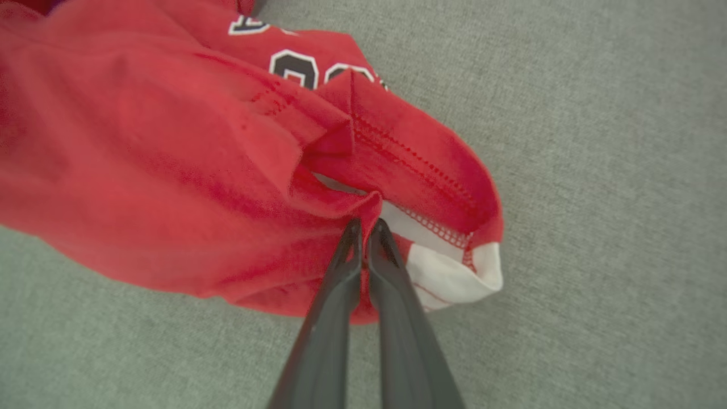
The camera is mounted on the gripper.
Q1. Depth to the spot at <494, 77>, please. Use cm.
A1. 10.4

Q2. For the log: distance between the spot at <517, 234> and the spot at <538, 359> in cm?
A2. 4.0

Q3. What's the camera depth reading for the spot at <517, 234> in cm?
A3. 9.3

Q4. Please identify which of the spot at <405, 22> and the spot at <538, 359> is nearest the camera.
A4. spot at <538, 359>

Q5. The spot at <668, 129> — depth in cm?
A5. 9.3

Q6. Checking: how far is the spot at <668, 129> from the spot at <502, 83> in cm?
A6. 6.0

